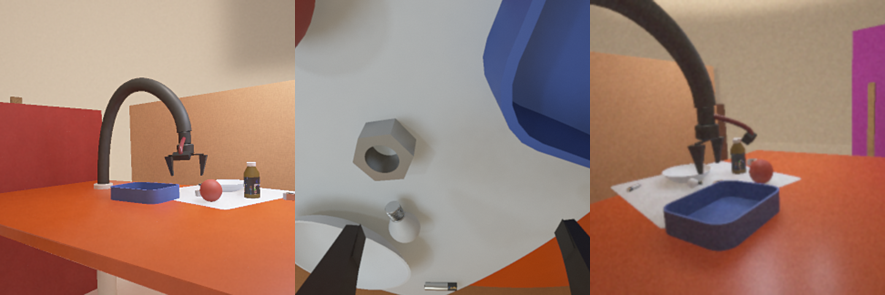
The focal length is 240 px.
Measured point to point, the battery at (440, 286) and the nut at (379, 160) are 0.257 m apart.
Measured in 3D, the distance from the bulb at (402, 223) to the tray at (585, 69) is 0.187 m.
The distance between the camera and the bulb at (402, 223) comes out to 0.195 m.
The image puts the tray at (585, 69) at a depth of 0.133 m.
